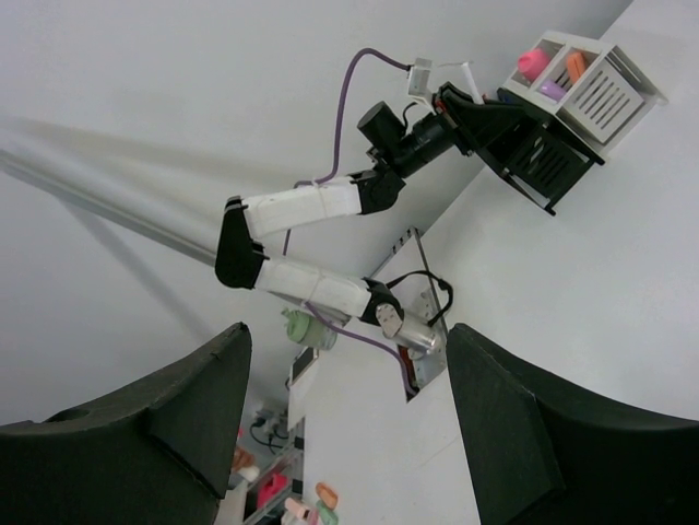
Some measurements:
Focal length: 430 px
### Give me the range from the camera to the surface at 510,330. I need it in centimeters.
Approximately 66.4cm.

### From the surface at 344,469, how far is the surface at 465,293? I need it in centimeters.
It comes to 43.4cm.

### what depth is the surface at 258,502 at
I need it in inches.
Approximately 43.8in.

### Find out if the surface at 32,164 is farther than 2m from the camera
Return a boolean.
False

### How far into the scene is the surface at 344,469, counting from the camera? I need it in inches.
34.3in from the camera.

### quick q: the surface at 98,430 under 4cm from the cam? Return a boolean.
False

